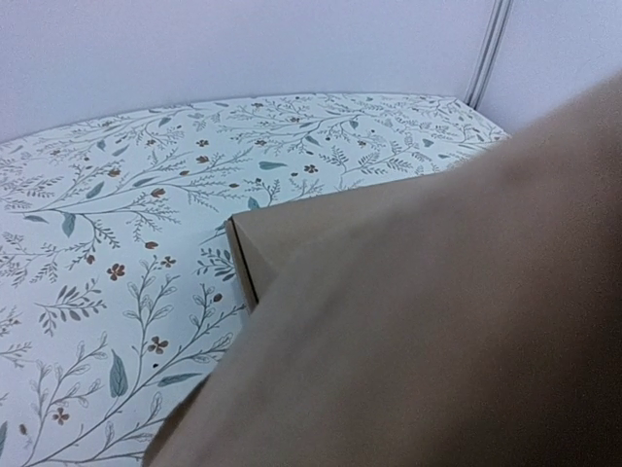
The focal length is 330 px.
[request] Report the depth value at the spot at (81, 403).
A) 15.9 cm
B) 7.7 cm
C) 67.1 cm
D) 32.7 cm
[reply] A
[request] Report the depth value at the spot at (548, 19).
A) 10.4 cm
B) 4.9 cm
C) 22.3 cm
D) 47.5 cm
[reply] D
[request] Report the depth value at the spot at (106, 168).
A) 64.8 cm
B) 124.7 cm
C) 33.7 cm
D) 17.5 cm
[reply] C
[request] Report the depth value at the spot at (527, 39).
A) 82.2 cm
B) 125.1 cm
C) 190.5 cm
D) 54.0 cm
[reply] D
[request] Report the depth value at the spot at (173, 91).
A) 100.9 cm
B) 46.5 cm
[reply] B
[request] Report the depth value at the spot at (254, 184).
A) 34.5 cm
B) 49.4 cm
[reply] A
